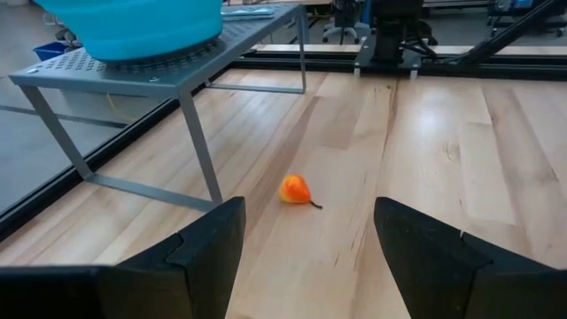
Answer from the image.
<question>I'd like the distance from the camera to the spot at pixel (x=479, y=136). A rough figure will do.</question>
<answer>39 centimetres</answer>
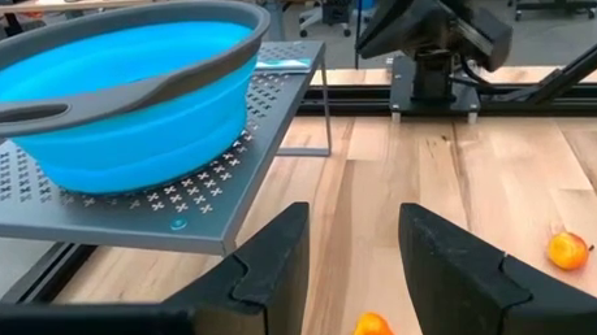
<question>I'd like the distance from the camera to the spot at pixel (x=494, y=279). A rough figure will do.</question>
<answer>6 centimetres</answer>
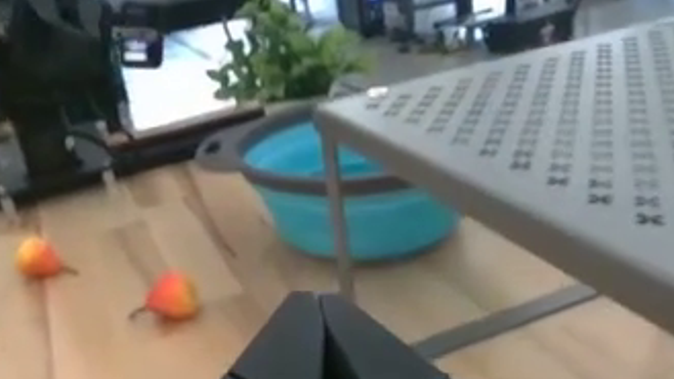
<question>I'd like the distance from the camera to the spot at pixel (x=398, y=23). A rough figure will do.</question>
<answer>498 centimetres</answer>
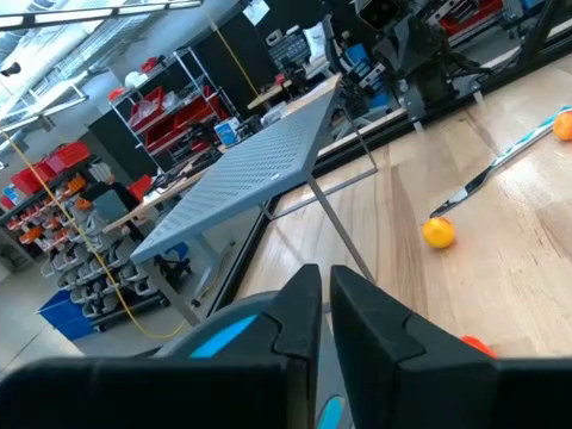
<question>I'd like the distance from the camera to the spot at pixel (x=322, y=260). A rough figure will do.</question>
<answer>51 centimetres</answer>
